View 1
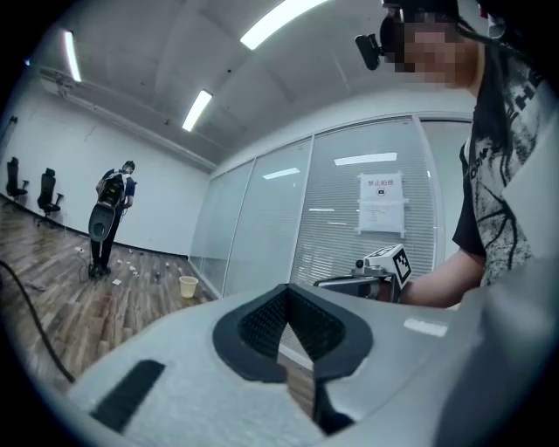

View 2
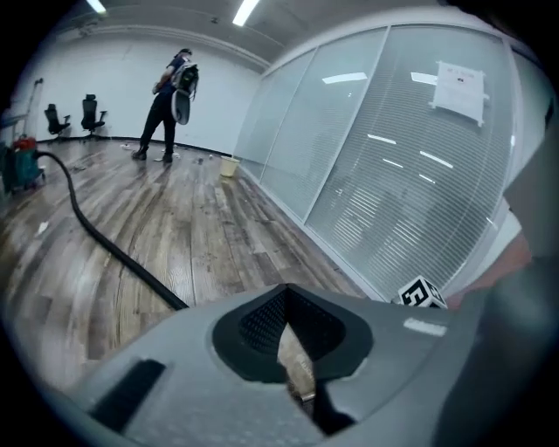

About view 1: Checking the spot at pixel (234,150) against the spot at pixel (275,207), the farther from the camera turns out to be the spot at pixel (234,150).
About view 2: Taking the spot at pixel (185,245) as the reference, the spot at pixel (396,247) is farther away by 0.3 feet.
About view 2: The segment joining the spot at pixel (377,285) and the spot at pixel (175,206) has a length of 4.7 feet.
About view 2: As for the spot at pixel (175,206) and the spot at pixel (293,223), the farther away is the spot at pixel (293,223).
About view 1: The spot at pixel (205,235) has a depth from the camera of 8.6 feet.
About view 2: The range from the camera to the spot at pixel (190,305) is 1.1 feet.
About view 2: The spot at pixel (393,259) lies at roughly 2.1 feet from the camera.
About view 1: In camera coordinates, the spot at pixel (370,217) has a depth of 2.8 feet.
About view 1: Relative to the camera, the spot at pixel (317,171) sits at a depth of 4.1 feet.
